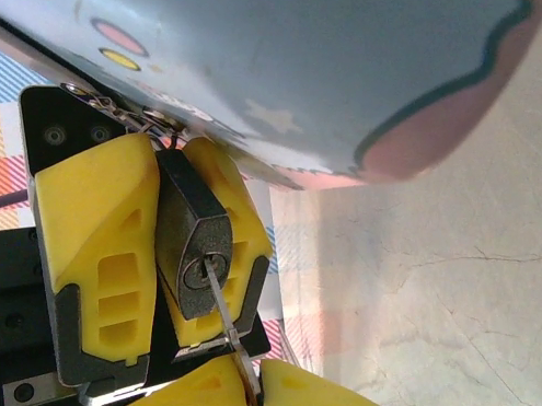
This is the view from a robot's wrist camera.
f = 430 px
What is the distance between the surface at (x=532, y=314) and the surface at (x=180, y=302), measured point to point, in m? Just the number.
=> 0.115
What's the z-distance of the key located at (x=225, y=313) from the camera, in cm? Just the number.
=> 10.0
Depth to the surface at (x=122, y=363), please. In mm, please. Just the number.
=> 121
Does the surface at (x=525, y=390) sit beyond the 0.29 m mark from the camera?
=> No
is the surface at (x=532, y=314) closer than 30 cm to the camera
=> Yes
